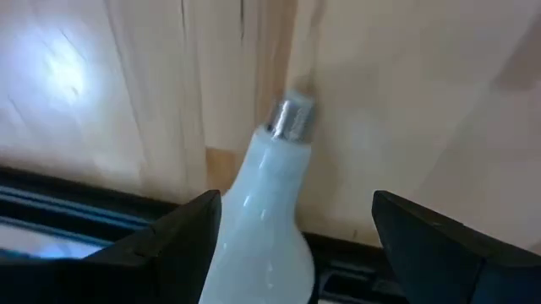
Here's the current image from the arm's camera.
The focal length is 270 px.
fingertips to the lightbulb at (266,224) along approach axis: 3.6 cm.
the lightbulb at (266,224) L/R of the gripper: Left.
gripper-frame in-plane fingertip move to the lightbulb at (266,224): 1.4 cm to the left, 3.5 cm down.
